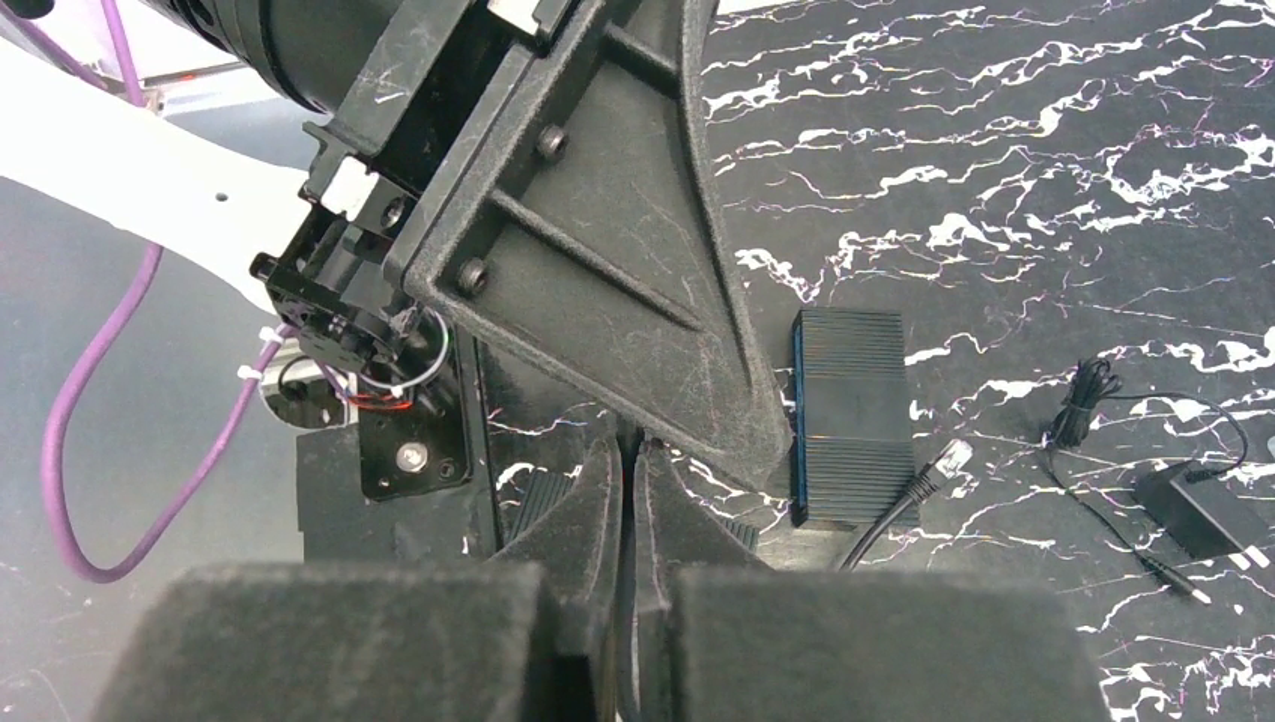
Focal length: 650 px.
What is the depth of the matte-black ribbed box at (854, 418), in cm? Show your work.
Actual span ≈ 13.7 cm
Edge pixels: (854, 310), (854, 524)
Apparent span = 524 - 310 = 214 px
Distance from the camera = focal length · actual span / apparent span = 650 · 13.7 / 214 = 41.6 cm
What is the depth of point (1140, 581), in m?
0.38
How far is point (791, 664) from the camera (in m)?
0.03
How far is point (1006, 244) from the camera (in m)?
0.47
